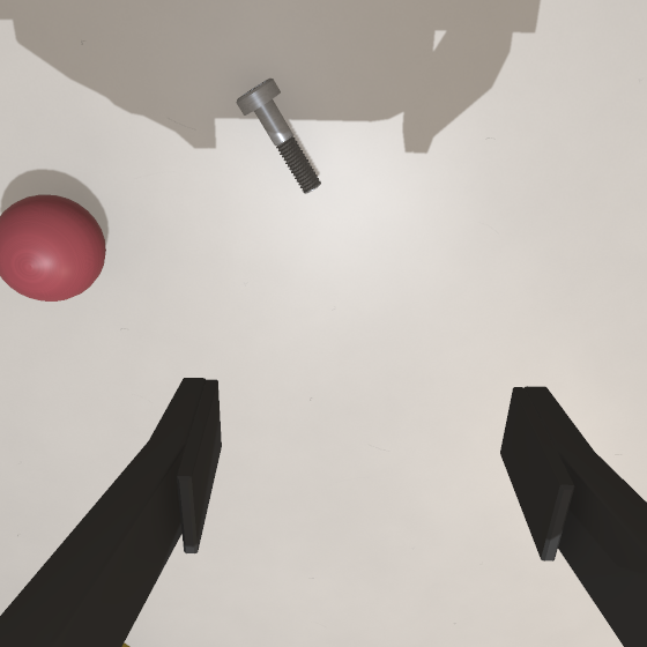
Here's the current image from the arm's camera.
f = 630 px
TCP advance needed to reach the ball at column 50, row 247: 9.7 cm
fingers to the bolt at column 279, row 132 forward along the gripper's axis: 12.5 cm
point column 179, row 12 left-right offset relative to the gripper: 5.7 cm to the left
